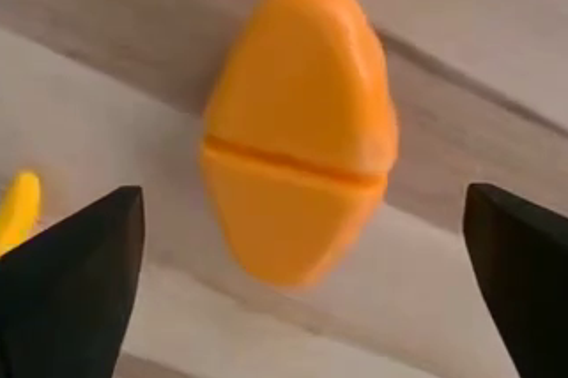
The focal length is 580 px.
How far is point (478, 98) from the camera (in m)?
0.15
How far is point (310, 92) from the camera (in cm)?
11.9
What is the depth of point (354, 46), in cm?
11.5
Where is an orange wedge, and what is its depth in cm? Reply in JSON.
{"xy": [298, 136], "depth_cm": 12.2}
